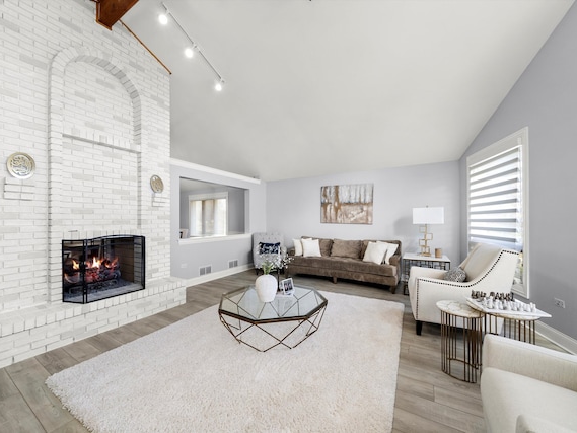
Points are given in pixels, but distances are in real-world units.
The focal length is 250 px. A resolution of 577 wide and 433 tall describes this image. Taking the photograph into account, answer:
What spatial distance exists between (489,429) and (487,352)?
354 mm

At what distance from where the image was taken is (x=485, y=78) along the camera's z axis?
3.02m

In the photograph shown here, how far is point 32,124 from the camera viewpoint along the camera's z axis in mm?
2453

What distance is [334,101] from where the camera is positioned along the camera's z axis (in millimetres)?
3691

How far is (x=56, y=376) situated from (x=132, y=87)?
10.9ft

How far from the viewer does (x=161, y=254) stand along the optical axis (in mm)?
3573

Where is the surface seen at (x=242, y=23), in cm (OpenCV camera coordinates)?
(-55, -230, 294)

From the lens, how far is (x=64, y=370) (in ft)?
6.45

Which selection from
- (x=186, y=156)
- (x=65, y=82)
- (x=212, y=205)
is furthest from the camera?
(x=212, y=205)

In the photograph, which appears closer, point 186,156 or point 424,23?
point 424,23

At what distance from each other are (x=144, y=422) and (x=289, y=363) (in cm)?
105

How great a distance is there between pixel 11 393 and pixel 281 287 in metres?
2.18

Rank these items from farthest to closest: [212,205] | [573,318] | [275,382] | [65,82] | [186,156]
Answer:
[212,205], [186,156], [65,82], [573,318], [275,382]

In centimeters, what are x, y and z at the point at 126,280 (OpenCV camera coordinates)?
(-221, 87, 334)

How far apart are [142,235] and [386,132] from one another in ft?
13.3

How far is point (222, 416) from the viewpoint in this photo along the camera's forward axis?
1506 millimetres

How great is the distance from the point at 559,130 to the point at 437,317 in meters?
2.13

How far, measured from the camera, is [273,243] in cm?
558

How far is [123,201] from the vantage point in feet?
10.6

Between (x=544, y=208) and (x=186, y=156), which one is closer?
(x=544, y=208)

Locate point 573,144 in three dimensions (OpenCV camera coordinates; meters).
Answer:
(2.53, -0.64, 2.21)

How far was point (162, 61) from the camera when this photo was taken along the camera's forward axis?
3692mm

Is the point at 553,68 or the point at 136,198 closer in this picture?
the point at 553,68
